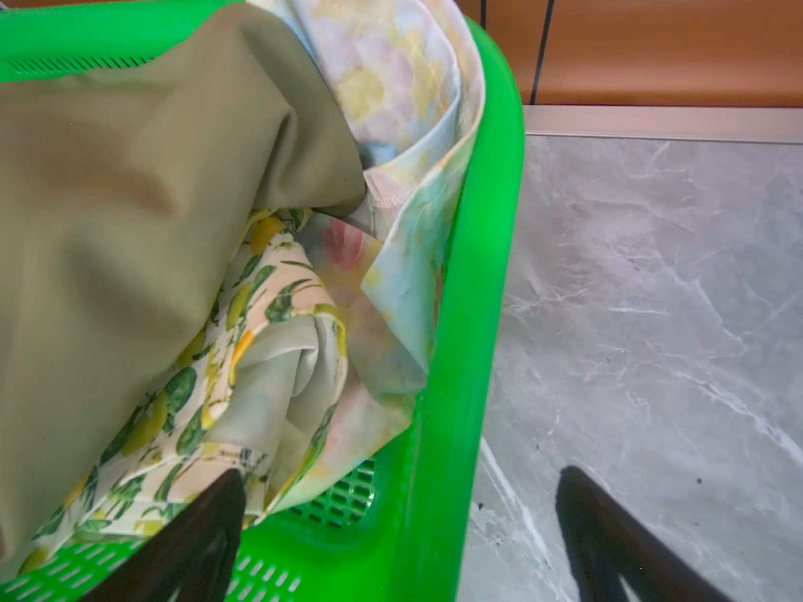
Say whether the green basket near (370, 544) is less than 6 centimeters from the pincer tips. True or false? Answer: false
